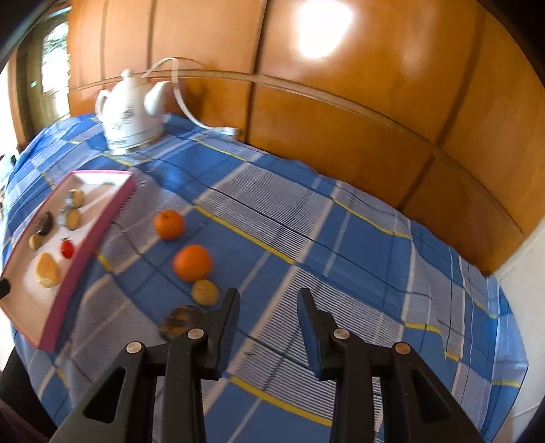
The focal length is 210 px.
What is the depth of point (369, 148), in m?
0.35
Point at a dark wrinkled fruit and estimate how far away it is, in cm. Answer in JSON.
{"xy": [179, 322], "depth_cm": 16.7}
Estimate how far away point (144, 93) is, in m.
0.31
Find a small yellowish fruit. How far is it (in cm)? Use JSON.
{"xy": [205, 291], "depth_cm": 20.1}
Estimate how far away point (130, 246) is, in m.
0.23
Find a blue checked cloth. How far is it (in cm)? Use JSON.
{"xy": [357, 255], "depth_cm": 28.7}
